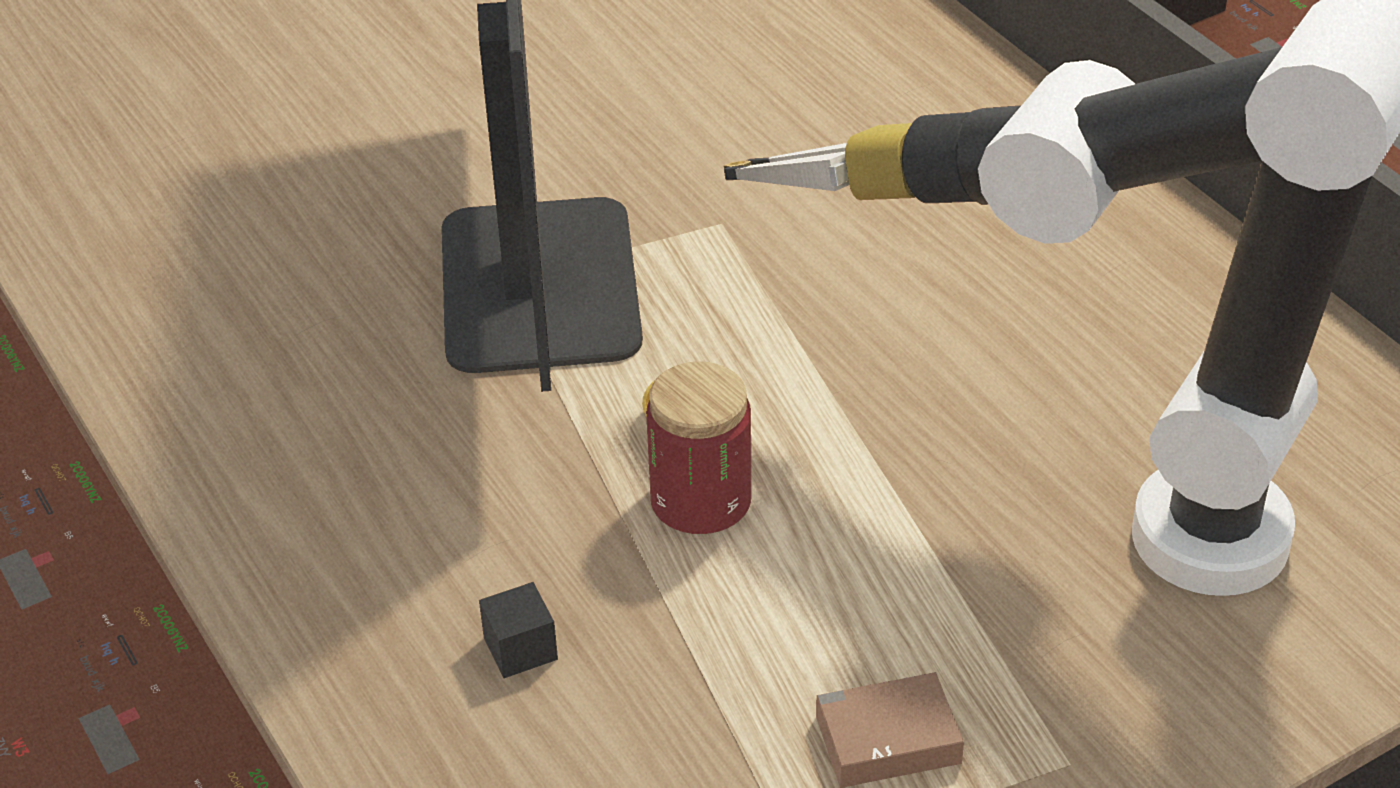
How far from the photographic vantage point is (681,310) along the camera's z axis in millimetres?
1944

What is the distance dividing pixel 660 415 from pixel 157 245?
602 mm

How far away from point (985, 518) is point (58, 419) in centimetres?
143.9

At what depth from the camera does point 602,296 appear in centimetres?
194.4

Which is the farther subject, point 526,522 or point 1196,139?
point 526,522

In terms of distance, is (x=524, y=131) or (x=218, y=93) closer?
(x=524, y=131)

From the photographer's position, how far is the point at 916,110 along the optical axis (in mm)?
2155

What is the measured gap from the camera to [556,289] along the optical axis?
76.85 inches

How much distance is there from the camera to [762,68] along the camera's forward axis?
2211 millimetres

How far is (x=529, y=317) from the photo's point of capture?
192.5 centimetres

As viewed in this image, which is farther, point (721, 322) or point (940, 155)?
point (721, 322)

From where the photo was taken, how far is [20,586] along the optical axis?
8.399 feet

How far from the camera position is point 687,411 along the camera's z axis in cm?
167.5

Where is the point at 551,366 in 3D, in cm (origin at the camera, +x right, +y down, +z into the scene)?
(-12.7, -2.3, 189.0)

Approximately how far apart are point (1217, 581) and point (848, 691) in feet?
0.998

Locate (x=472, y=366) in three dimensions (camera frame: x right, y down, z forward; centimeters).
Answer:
(-19.3, -2.3, 188.3)

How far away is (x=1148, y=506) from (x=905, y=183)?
0.320 m
